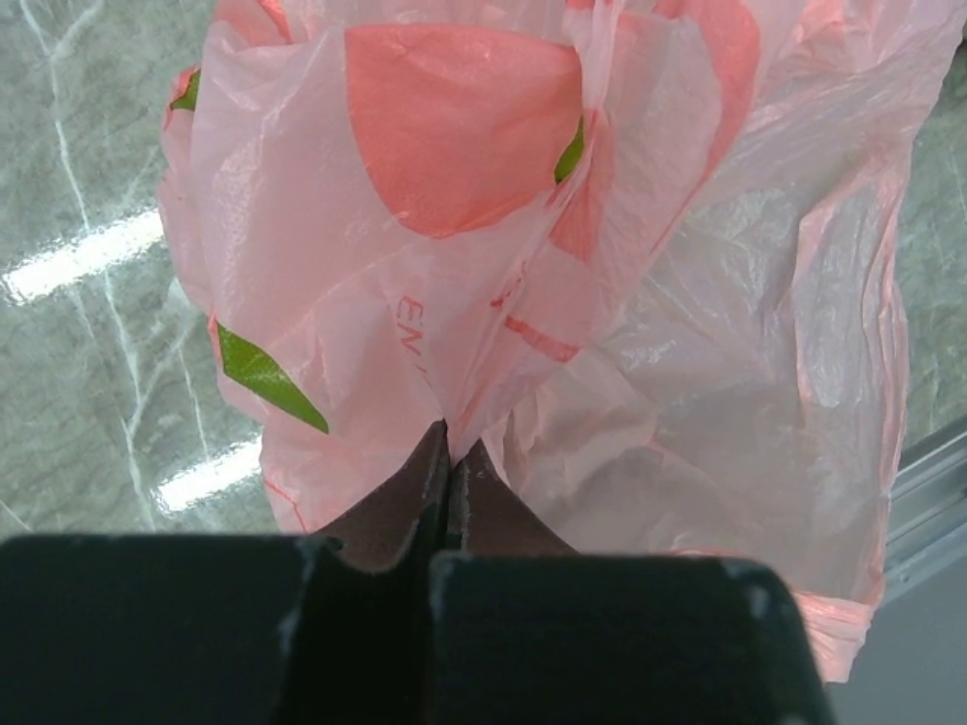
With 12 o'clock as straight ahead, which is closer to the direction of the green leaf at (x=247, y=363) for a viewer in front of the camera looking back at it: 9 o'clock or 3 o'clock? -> 3 o'clock
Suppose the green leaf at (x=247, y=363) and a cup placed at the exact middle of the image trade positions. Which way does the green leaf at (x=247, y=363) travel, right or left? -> Right
